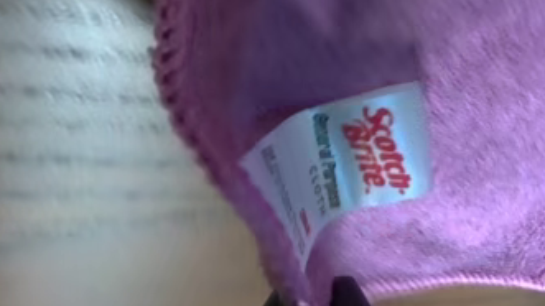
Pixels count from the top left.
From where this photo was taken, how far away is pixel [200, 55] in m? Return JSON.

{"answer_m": 0.081}

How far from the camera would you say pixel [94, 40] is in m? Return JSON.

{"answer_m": 0.075}

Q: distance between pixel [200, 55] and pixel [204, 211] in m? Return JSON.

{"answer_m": 0.040}

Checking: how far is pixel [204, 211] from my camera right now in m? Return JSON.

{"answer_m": 0.111}

